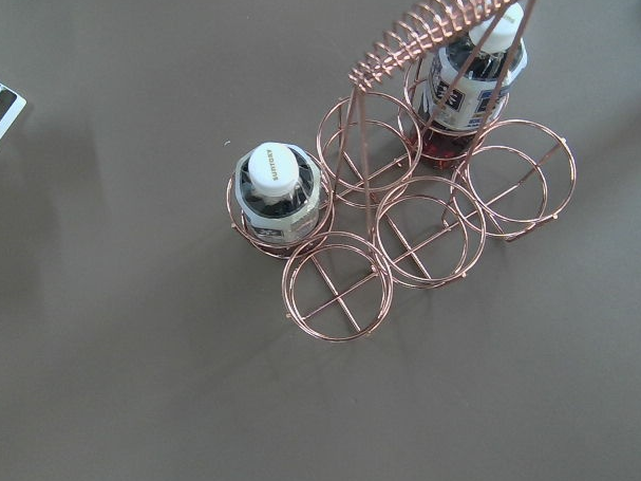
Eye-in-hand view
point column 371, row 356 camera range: 0.484 m
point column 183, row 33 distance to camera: 0.560 m
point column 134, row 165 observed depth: 0.531 m
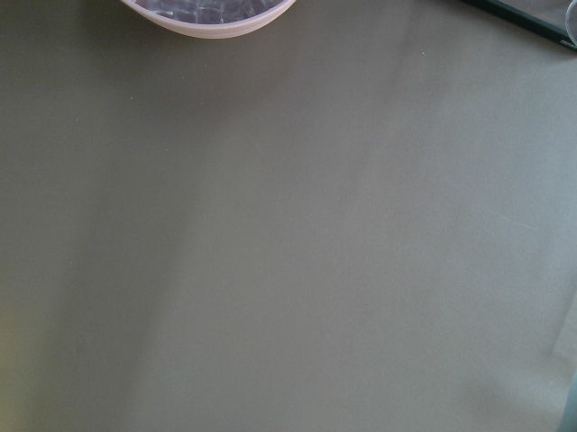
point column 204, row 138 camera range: 0.397 m
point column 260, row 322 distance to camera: 0.409 m
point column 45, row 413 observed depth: 0.394 m
